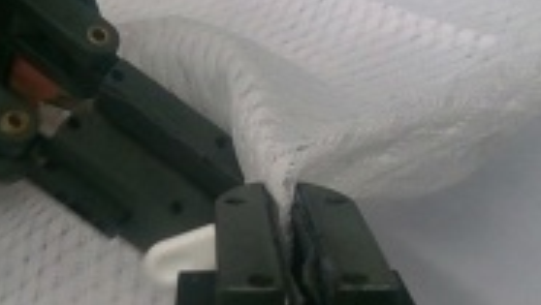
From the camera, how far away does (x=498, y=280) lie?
0.524 feet

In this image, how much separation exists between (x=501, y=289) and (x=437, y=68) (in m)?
0.069

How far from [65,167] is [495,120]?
4.02 inches

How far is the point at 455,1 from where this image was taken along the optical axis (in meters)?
0.209

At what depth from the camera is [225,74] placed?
6.48 inches

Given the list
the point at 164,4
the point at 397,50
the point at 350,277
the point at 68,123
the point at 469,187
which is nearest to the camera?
the point at 350,277

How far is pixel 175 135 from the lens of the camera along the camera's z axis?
146 mm

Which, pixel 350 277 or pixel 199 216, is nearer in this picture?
pixel 350 277

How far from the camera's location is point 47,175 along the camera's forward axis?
14.3 centimetres

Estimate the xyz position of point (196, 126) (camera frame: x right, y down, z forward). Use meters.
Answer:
(-0.018, -0.006, 0.152)

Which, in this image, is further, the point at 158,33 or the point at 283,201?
the point at 158,33

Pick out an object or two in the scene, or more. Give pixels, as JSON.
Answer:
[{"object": "mesh", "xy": [286, 152]}]

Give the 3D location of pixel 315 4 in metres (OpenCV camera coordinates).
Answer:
(0.015, -0.050, 0.222)

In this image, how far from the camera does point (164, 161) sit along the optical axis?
15.2 cm

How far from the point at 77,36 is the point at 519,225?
0.119m

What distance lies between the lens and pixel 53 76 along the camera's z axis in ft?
0.494

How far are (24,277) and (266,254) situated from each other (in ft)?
0.435

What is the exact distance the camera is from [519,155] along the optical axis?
0.574 feet
